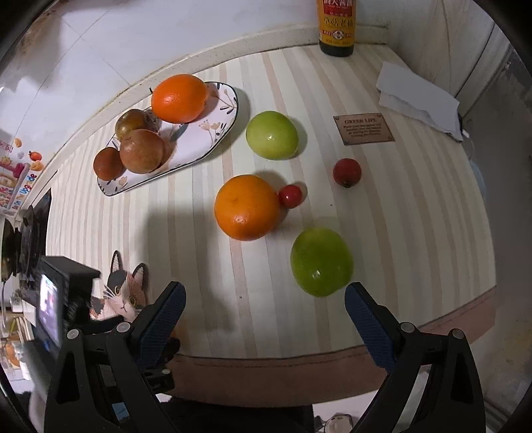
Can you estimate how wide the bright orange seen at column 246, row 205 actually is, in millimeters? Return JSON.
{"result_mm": 60}
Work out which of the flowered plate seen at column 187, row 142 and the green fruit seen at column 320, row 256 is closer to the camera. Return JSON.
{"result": "green fruit"}
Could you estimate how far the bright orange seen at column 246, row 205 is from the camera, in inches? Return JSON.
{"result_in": 7.0}
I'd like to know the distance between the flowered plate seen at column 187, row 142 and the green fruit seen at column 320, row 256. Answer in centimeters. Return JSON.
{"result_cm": 22.8}
